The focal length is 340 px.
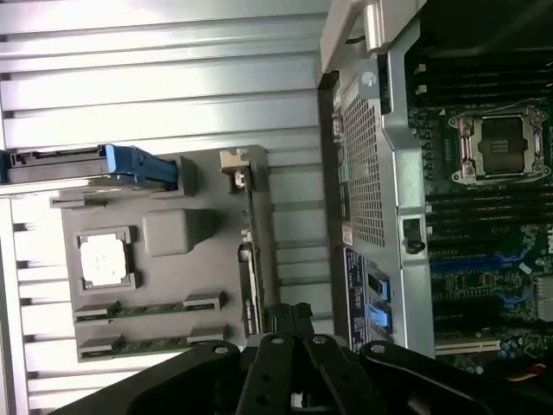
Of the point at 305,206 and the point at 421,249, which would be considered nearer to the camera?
the point at 421,249

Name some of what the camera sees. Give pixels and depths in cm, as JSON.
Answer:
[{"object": "silver processor", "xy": [105, 260], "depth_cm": 33.7}]

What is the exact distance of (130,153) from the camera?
0.21 m

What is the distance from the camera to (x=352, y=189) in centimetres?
29.1

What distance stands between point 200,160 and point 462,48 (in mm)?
284

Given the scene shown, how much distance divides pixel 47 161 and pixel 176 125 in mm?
170

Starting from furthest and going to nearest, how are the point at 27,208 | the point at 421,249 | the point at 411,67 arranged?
the point at 27,208, the point at 411,67, the point at 421,249

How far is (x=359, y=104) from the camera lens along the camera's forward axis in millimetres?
253

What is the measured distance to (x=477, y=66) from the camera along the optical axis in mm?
341

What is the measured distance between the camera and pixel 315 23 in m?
0.36

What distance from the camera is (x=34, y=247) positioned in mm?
357

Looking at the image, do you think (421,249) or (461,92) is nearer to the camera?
(421,249)

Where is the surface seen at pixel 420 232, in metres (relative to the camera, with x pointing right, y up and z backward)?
(0.083, -0.012, -0.194)

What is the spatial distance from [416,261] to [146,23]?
355 mm

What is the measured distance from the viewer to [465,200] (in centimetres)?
34.4

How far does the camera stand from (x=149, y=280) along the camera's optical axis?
351 millimetres

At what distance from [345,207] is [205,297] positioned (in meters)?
0.16

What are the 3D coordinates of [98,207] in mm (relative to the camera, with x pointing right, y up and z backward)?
(-182, 5, -349)
